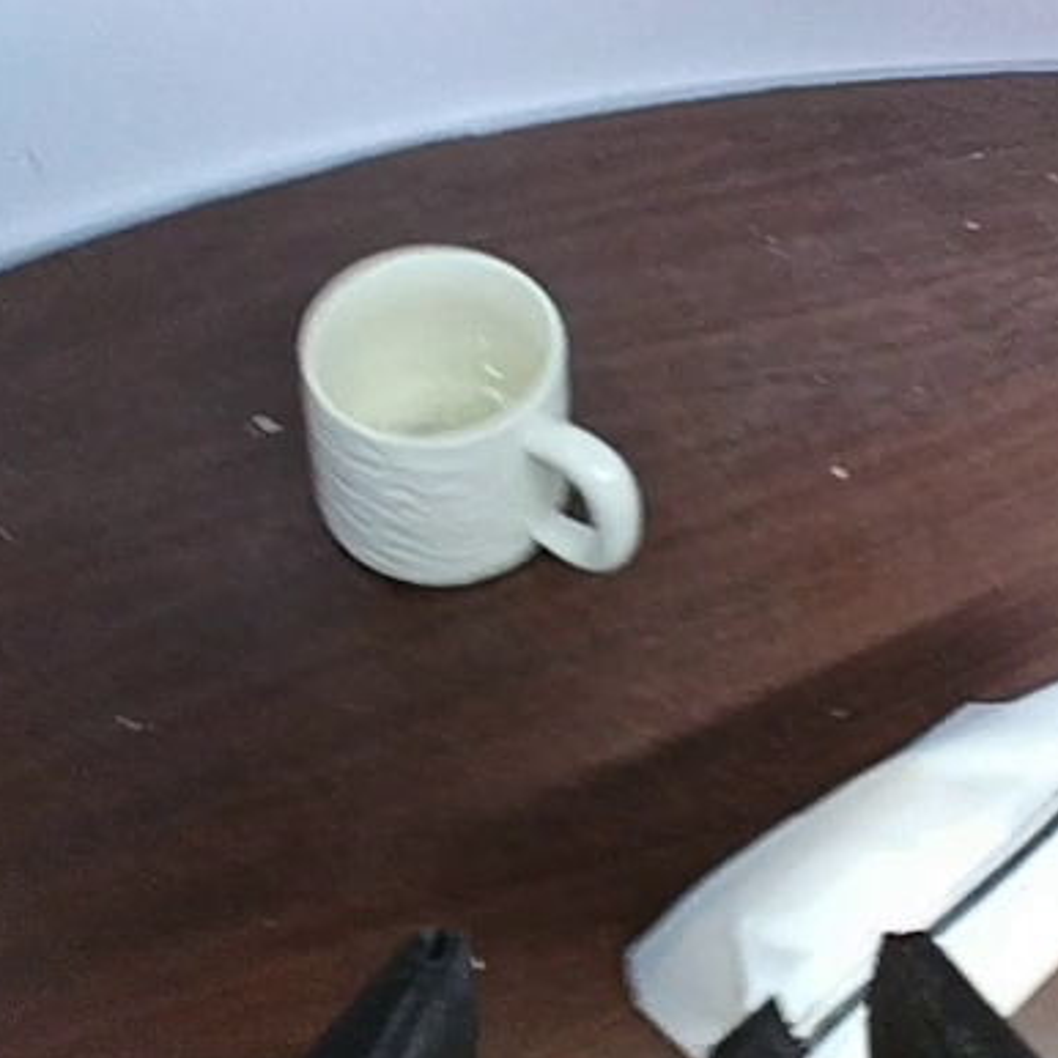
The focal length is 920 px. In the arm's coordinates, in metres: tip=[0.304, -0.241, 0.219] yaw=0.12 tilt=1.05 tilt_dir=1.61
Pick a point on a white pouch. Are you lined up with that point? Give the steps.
White pouch: pixel (1007, 829)
Going straight down, the gripper lands at: (575, 1042)
Error right in the image ≈ 0.109 m
Error up in the image ≈ 0.050 m
Image right, in the arm's axes = (cos(yaw), sin(yaw)) = (cos(0.12), sin(0.12)) = (0.993, 0.120)
Image up, in the arm's axes = (-sin(yaw), cos(yaw)) = (-0.120, 0.993)
Move = error right × image right + error up × image up = 0.109 × (0.993, 0.120) + 0.050 × (-0.120, 0.993) = (0.102, 0.063) m
Goal = tip + move = (0.304, -0.241) + (0.102, 0.063) = (0.406, -0.178) m
Length of the move = √(0.102² + 0.063²) = 0.120 m
Lined up (within 0.02 m)? 0.120 ≥ 0.02, so no
